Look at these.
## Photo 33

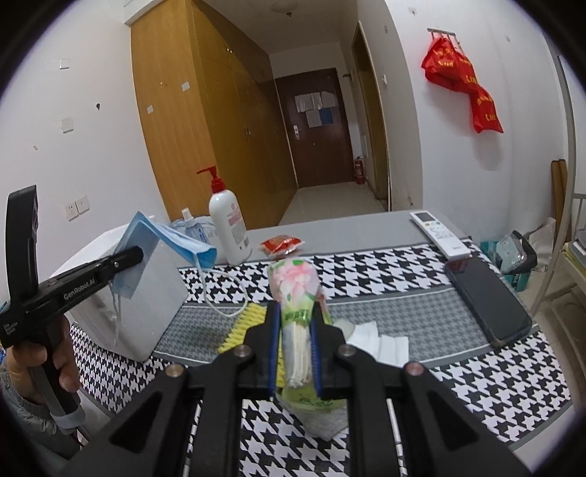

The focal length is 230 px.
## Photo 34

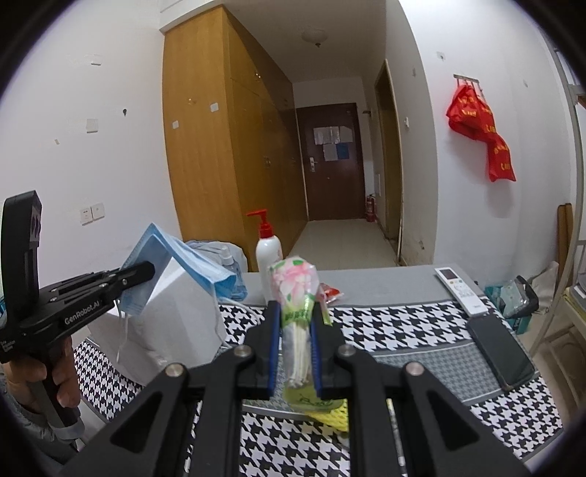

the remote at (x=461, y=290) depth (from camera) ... 0.364m
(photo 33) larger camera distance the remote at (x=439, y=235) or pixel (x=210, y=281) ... pixel (x=210, y=281)
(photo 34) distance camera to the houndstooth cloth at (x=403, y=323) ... 0.351m
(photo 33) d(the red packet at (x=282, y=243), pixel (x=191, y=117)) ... 1.357m
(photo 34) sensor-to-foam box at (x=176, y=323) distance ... 0.256m
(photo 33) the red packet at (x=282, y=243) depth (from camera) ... 0.423m
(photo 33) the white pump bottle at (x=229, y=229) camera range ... 0.408m
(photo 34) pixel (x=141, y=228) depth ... 1.249m
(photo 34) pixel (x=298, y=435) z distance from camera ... 0.195m
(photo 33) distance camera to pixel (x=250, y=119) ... 1.955m
